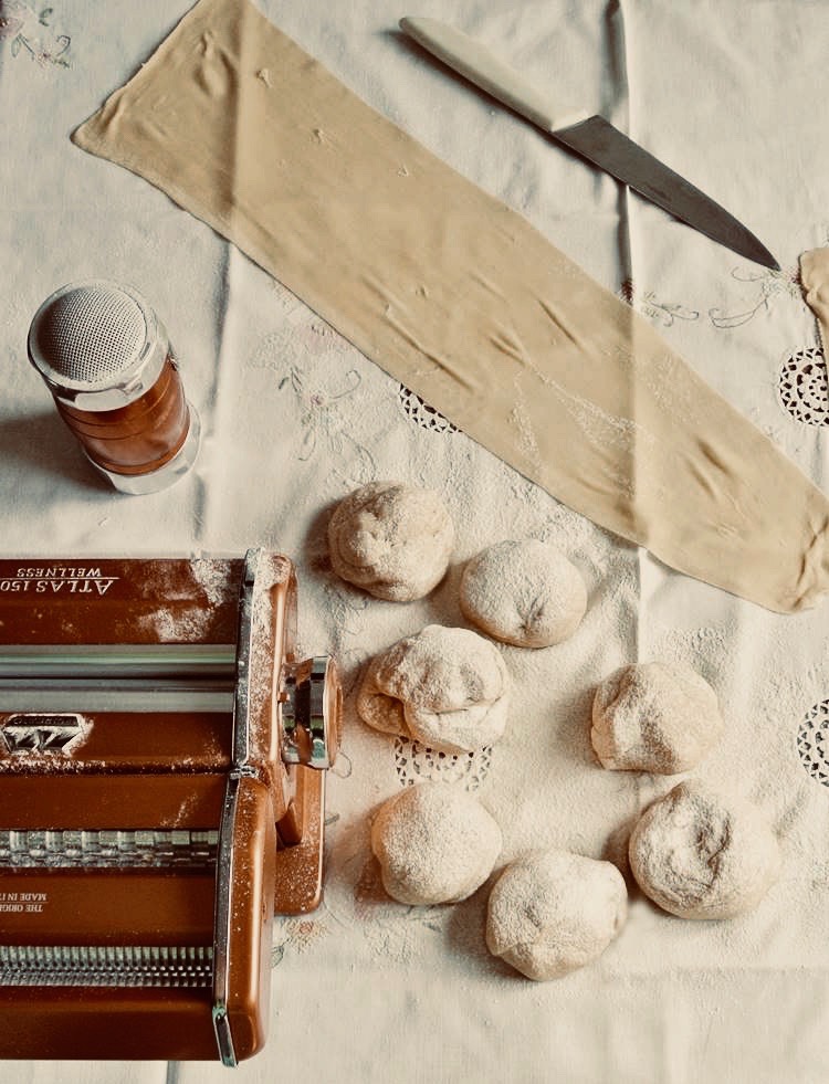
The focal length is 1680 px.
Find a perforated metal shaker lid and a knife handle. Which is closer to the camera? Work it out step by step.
Perforated metal shaker lid: pixel (97, 344), depth ≈ 81.4 cm
Knife handle: pixel (489, 73), depth ≈ 102.4 cm
Compare the depths: 81.4 < 102.4
Closer to the camera: perforated metal shaker lid
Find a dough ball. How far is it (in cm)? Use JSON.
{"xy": [438, 690], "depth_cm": 86.7}
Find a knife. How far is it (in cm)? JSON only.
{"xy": [589, 139], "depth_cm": 100.9}
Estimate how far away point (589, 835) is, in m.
0.888
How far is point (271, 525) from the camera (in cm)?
94.7
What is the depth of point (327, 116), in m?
1.025
